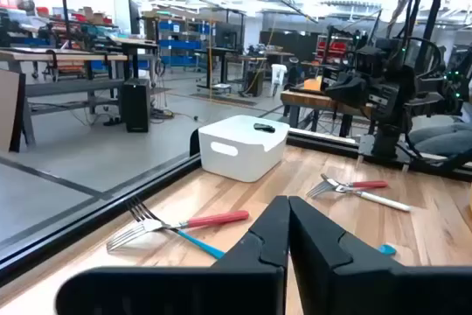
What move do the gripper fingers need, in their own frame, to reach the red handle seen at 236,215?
left by 2.1 inches / down by 6.6 inches / forward by 10.8 inches

